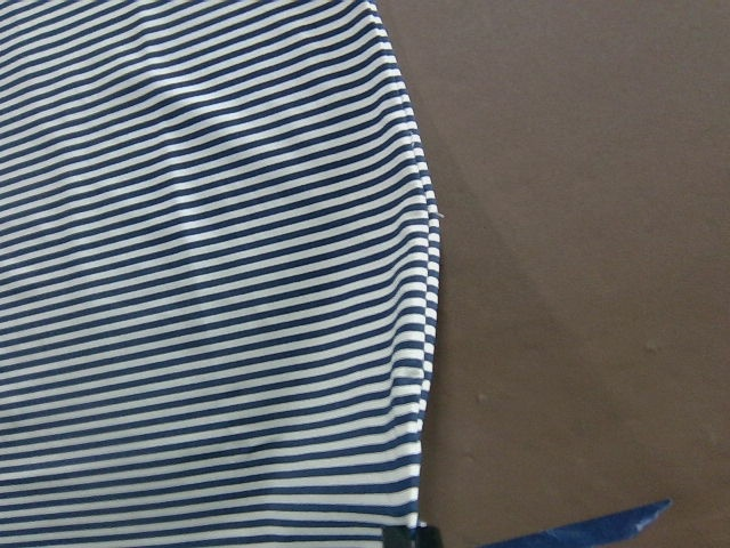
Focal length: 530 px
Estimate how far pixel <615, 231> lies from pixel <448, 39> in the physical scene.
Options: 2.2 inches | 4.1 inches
4.1 inches
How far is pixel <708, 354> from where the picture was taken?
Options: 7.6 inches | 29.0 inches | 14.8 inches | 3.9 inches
7.6 inches
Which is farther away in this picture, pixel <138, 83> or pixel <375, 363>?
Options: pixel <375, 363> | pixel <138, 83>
pixel <138, 83>
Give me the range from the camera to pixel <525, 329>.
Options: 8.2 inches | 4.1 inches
8.2 inches
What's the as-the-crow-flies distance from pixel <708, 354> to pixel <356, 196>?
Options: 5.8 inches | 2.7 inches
5.8 inches
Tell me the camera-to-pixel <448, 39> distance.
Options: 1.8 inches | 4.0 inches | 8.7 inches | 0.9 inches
8.7 inches
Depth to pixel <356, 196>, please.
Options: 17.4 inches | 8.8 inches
8.8 inches
